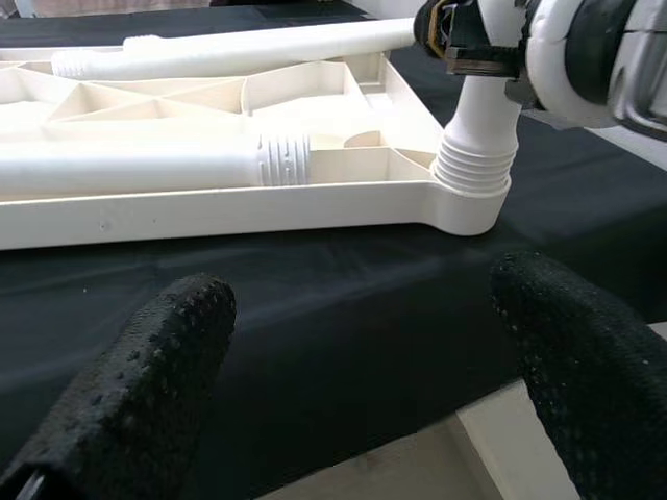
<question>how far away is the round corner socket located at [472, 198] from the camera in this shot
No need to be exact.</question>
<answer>0.25 m</answer>
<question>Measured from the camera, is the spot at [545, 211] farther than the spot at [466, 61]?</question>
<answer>Yes</answer>
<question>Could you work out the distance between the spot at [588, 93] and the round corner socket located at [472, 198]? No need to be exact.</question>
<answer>0.10 m</answer>
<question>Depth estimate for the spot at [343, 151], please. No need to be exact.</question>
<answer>0.28 m</answer>
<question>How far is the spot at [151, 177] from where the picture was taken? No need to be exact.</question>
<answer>0.25 m</answer>
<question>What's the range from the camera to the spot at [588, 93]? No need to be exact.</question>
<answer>0.15 m</answer>
